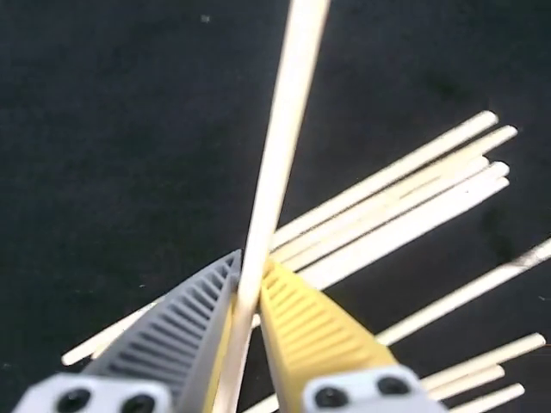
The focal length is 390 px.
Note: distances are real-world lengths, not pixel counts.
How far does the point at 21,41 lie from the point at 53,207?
6.5 centimetres

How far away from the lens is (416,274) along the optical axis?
192 millimetres

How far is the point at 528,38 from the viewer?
18.1cm

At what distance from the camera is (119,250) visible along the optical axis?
168 mm

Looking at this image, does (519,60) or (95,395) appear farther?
(519,60)

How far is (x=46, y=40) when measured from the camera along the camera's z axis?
15.1 centimetres

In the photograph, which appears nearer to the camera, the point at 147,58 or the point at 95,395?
the point at 95,395

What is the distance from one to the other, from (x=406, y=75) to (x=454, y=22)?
30mm

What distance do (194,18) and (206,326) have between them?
4.92 inches

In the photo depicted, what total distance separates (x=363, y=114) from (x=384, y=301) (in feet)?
0.30

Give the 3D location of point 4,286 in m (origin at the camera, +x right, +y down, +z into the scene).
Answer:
(-0.112, 0.033, 0.161)

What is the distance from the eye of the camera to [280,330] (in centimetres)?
10.1

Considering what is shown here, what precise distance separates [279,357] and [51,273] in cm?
11.9

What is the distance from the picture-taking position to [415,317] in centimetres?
19.5

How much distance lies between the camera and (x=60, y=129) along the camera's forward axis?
157mm

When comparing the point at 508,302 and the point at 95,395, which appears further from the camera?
the point at 508,302

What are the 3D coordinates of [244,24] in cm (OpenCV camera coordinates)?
(-1.3, -7.6, 16.4)

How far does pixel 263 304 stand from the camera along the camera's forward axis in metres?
0.12

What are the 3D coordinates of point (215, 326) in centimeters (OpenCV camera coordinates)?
(-1.6, 3.2, 10.2)

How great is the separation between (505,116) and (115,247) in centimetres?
19.0

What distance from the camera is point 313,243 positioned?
0.594ft
